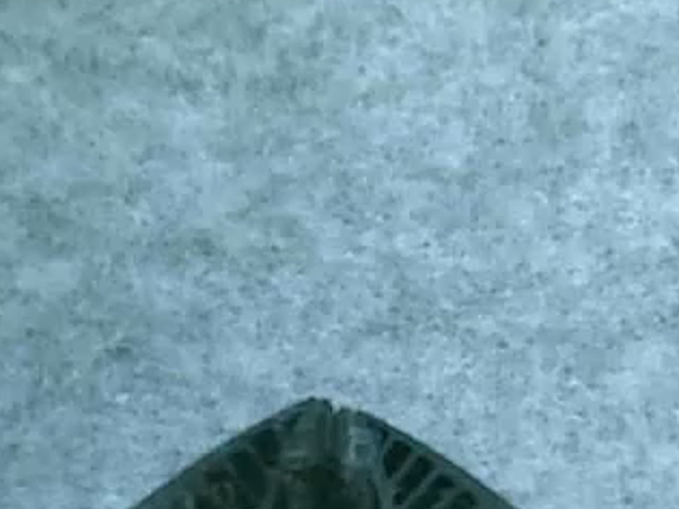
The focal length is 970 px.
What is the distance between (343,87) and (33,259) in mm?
49

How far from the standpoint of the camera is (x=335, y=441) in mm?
116

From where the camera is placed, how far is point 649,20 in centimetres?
14.4

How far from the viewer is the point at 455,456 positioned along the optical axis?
135 millimetres

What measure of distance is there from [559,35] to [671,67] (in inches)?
0.69

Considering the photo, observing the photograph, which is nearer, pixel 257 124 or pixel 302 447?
pixel 302 447

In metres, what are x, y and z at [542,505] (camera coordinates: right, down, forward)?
(0.028, 0.035, 0.136)

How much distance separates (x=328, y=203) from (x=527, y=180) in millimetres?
29

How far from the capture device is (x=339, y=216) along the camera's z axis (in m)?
0.14

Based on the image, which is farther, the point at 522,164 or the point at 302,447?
the point at 522,164

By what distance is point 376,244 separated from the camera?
138mm

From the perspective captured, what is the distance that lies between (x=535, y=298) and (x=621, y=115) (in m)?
0.03

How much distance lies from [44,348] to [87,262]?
0.01 meters

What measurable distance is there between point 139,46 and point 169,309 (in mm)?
38

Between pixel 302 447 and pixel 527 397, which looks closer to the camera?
pixel 302 447

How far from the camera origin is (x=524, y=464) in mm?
136

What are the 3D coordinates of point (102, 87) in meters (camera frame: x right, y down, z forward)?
(-0.033, -0.024, 0.139)

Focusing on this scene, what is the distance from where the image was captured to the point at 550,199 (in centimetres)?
14.0

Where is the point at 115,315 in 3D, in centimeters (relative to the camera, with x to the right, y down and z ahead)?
(-3.1, 0.8, 13.6)

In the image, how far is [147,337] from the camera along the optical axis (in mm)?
135

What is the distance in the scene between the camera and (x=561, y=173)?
140mm
